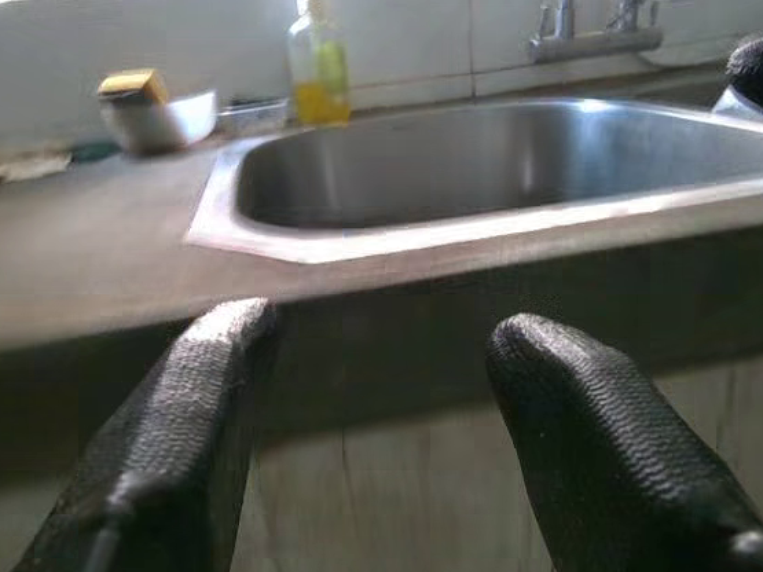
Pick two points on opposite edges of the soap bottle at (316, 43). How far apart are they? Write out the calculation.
Actual span ≈ 6.5 cm
Opposite edges: (289, 48), (341, 40)
Apparent span = √((341 - 289)² + (48 - 40)²) = 53 px
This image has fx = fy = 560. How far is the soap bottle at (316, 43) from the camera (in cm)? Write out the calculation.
Depth = focal length · actual span / apparent span = 560 · 6.5 / 53 = 68.7 cm
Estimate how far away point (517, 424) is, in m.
0.090
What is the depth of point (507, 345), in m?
0.095
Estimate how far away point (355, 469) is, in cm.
31.5
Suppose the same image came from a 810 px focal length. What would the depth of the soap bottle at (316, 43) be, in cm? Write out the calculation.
Depth = focal length · actual span / apparent span = 810 · 6.5 / 53 = 99.3 cm
